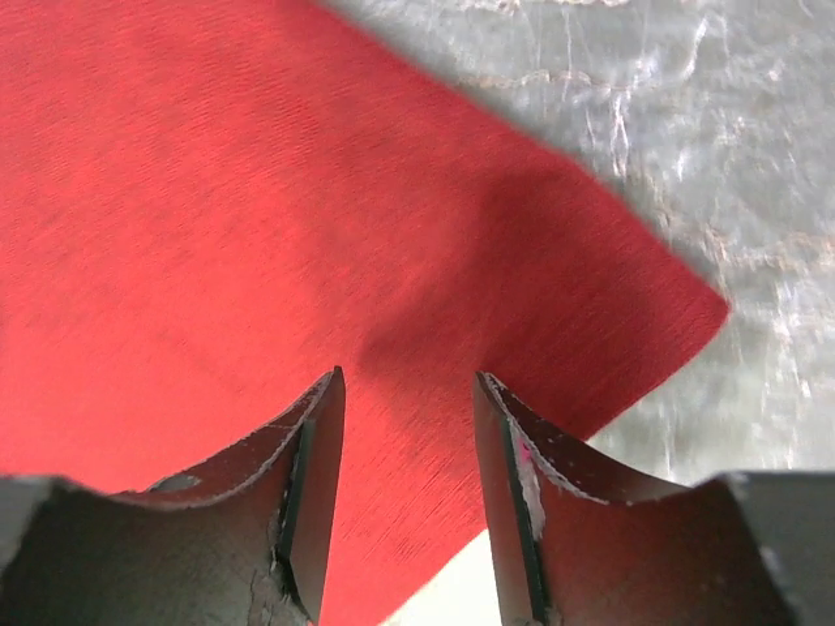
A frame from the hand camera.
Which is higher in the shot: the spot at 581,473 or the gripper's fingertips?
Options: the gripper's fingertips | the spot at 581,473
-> the gripper's fingertips
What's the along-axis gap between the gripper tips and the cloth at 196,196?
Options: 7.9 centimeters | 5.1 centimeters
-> 5.1 centimeters
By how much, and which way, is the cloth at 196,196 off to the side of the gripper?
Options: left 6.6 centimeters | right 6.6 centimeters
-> left 6.6 centimeters
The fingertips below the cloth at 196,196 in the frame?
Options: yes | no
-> yes
